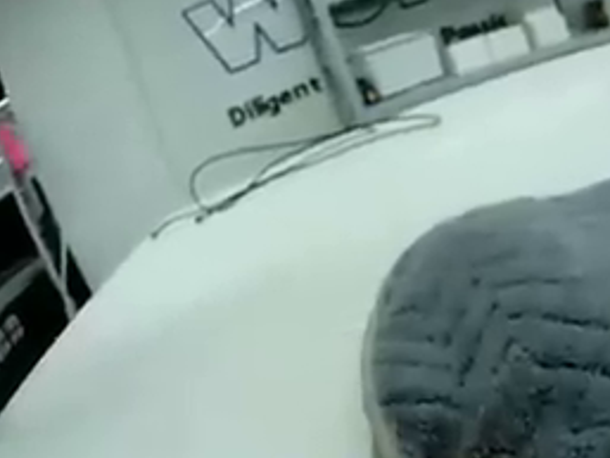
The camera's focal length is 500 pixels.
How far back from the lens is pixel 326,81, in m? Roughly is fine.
2.8 m
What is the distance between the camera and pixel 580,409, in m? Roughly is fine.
0.1 m
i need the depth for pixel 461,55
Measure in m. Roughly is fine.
2.4 m
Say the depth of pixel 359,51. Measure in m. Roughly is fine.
2.4 m
